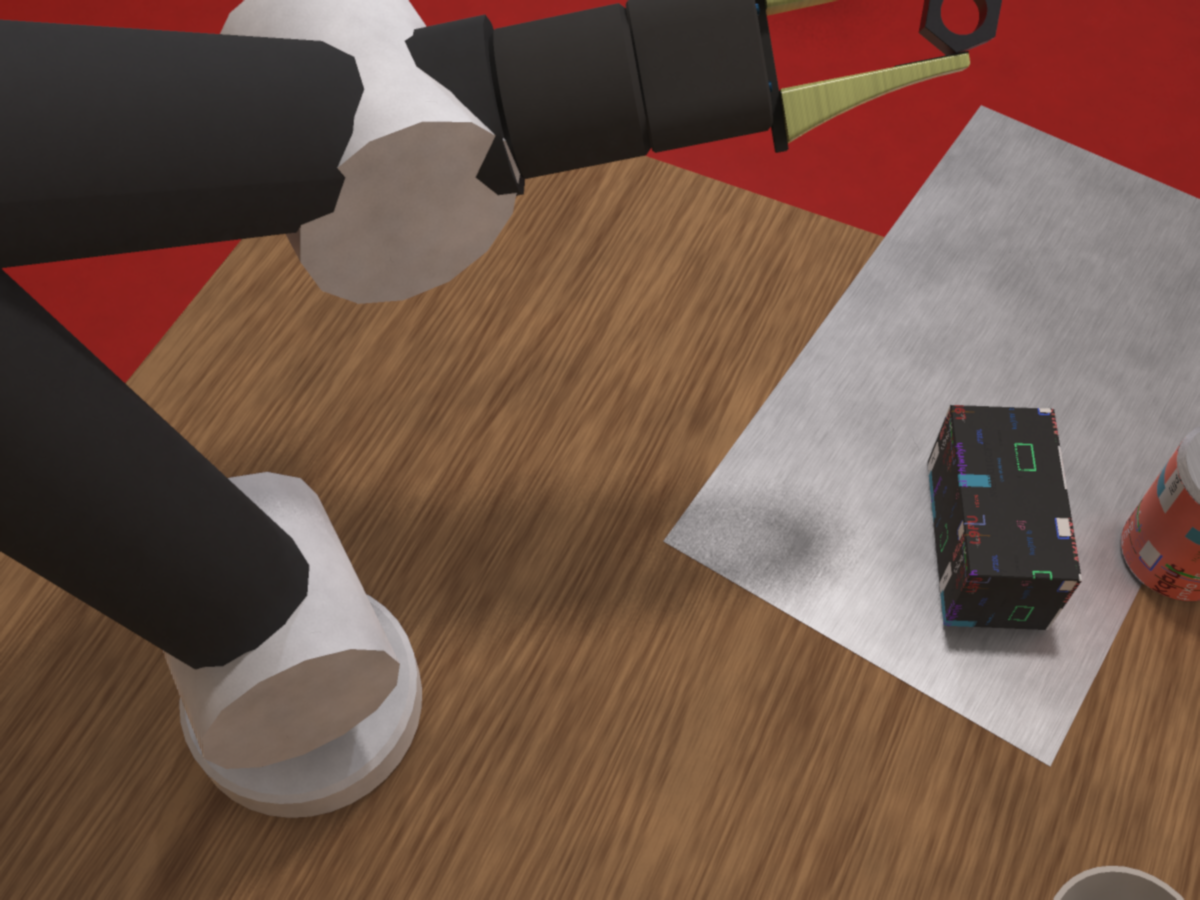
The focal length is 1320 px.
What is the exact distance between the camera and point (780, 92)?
0.61 metres

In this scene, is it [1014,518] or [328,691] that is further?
[1014,518]

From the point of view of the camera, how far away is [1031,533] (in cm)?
80.8

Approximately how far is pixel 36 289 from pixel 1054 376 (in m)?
1.78

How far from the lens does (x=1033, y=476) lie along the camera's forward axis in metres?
0.83

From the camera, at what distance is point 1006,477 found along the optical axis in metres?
0.83

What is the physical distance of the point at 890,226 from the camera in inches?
89.00

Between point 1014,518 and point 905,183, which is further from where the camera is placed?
point 905,183

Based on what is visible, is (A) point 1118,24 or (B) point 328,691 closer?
(B) point 328,691

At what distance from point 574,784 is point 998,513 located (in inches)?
12.18

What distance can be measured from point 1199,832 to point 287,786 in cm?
53.9

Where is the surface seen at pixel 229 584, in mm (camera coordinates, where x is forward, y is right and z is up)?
(604, -170, -62)

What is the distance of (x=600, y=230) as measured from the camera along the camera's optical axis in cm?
103.5

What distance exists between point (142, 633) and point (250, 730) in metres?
0.10

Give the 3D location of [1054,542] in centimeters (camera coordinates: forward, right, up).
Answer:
(80.4, 27.7, -5.6)

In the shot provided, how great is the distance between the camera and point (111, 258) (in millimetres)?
2224

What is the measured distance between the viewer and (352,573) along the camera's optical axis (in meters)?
0.72
